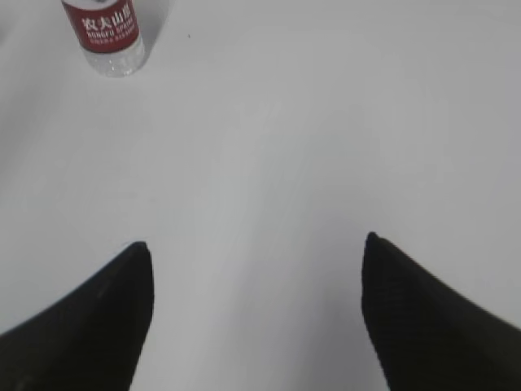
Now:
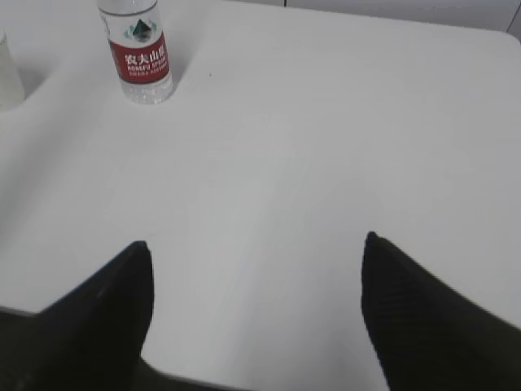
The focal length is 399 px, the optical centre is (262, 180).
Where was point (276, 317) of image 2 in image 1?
[264, 336]
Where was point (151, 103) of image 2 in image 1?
[120, 75]
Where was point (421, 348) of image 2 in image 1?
on the gripper
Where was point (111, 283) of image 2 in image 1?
on the gripper
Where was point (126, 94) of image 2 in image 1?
[91, 64]
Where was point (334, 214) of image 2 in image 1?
[331, 210]
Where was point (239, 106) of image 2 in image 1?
[223, 77]
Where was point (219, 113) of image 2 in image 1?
[199, 86]
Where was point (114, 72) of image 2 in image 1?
[74, 38]
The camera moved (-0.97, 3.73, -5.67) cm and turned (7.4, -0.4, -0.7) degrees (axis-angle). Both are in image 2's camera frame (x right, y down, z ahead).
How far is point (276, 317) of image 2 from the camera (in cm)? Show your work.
In image 1: (264, 336)
Lens distortion: small
Corrected for the turn = (264, 336) rotated by (-7.4, 0.4, 0.7) degrees = (265, 399)
Disparity in y = 399 - 317 = 82 px
Pixels from centre = 399 - 180 = 219 px
Depth = (focal length * move down - pixels from centre * move ahead) / disparity = (399 * 3.73 - 219 * (-5.67)) / 82 = (1488.27 - (-1241.73)) / 82 = 2730 / 82 = 33.3 cm
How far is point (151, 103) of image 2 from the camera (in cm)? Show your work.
In image 1: (120, 75)
Lens distortion: small
Corrected for the turn = (120, 75) rotated by (-7.4, 0.4, 0.7) degrees = (128, 127)
Disparity in y = 127 - 103 = 24 px
Pixels from centre = 127 - 180 = -53 px
Depth = (focal length * move down - pixels from centre * move ahead) / disparity = (399 * 3.73 - (-53) * (-5.67)) / 24 = (1488.27 - 300.51) / 24 = 1187.76 / 24 = 49.5 cm
